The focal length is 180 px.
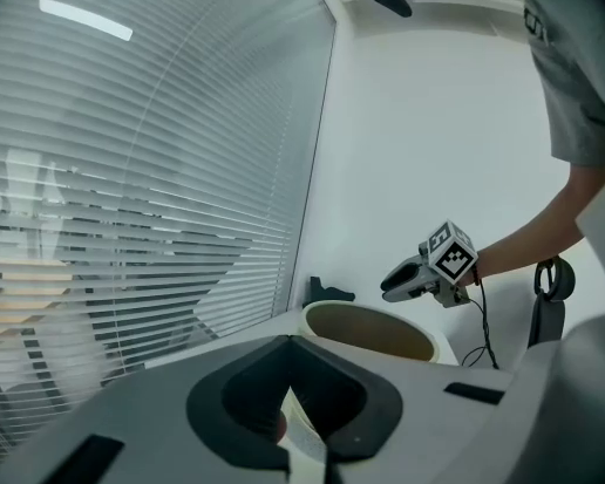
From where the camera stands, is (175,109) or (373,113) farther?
(373,113)

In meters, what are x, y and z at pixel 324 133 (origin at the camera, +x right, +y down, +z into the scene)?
(0.098, -0.478, 0.705)

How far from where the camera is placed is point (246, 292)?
505 millimetres

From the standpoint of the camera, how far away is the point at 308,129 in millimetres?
644

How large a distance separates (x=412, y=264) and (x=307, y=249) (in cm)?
42.3

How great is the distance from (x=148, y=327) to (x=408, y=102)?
4.446 ft

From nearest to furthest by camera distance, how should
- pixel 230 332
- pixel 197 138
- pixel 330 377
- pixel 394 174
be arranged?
pixel 330 377, pixel 197 138, pixel 230 332, pixel 394 174

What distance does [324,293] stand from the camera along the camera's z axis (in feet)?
2.74

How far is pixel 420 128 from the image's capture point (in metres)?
0.71

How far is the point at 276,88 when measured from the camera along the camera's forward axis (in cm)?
46.4

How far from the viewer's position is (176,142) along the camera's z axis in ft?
0.90

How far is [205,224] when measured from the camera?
37.1cm

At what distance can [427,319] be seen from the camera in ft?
2.26

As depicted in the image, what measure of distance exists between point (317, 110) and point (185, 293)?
832 mm

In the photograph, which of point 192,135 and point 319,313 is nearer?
point 319,313

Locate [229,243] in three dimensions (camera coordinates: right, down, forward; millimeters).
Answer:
(-189, 2, 434)

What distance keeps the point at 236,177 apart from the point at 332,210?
1.937ft

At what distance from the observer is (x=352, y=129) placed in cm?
86.8

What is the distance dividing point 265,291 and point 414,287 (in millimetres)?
444

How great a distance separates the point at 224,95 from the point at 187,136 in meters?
0.15

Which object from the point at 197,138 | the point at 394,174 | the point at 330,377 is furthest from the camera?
the point at 394,174

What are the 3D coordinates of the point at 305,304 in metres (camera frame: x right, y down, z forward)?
(0.014, 0.270, 0.740)

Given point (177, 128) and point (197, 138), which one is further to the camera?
point (197, 138)
